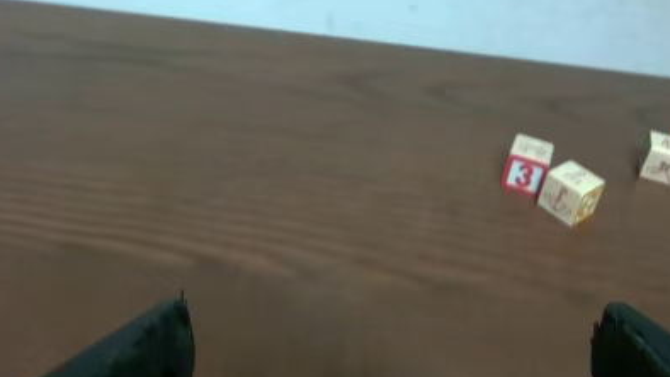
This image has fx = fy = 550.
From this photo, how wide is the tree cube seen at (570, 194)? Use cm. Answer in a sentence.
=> Width-wise, the tree cube seen at (570, 194) comes in at 4.2 cm.
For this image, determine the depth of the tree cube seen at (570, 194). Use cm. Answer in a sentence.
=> The camera sees the tree cube seen at (570, 194) at a depth of 37.8 cm.
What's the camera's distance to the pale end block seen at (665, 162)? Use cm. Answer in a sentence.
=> The pale end block seen at (665, 162) is at a depth of 43.2 cm.
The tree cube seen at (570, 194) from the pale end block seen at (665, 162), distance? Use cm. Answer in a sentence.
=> As the crow flies, the tree cube seen at (570, 194) to the pale end block seen at (665, 162) is 10.9 cm.
